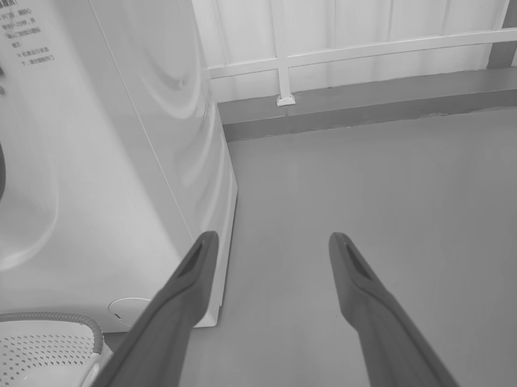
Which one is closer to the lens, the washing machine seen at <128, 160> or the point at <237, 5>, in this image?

washing machine seen at <128, 160>

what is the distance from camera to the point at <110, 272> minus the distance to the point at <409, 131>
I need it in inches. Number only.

-23.9

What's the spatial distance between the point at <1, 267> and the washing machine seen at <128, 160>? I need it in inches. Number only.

11.9

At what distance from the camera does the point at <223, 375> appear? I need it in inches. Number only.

17.3

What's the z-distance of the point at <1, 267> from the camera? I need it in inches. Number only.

15.7

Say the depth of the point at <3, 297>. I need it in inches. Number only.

17.4

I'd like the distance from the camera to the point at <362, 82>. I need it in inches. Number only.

48.8

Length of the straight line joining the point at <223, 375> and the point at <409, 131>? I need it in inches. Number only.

38.0

